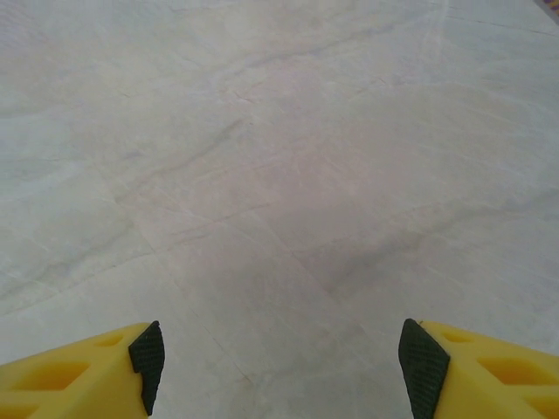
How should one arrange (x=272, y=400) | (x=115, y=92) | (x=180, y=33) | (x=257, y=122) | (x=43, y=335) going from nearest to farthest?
(x=272, y=400) → (x=43, y=335) → (x=257, y=122) → (x=115, y=92) → (x=180, y=33)

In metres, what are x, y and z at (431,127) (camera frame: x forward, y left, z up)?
(0.214, -0.098, 0.052)

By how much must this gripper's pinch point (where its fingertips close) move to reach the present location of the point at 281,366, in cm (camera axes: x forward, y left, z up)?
(6.2, -0.1, -3.5)

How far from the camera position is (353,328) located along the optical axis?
160mm

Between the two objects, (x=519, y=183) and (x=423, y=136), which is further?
(x=423, y=136)

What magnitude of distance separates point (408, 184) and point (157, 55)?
0.222 m

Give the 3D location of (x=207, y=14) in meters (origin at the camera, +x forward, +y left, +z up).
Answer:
(0.301, 0.060, 0.174)

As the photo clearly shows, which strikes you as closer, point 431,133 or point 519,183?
point 519,183

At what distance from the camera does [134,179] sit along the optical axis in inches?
8.55

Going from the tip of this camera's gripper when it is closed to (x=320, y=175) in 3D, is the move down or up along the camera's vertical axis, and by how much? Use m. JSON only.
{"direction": "up", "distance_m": 0.056}

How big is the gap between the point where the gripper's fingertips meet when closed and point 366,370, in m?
0.078

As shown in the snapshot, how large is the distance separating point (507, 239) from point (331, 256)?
3.54 inches

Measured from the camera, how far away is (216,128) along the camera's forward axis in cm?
23.2

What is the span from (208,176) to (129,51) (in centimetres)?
15.8

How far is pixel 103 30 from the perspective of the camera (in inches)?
12.02

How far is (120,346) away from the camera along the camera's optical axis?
0.075m

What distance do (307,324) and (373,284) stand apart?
38mm

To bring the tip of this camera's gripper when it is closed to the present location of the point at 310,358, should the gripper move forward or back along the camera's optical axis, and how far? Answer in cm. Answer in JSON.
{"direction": "forward", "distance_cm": 6.2}

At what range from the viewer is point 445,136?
20.9 cm

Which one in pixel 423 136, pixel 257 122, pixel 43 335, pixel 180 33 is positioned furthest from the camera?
pixel 180 33

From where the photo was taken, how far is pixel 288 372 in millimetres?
153

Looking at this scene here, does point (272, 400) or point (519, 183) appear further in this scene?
point (519, 183)

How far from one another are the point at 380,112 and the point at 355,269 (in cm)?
11.0

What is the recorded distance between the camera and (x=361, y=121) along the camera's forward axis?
222 millimetres

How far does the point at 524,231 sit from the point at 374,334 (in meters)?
0.096

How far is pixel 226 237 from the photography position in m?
0.190

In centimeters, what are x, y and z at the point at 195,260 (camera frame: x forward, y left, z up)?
(18.5, 4.3, -2.7)
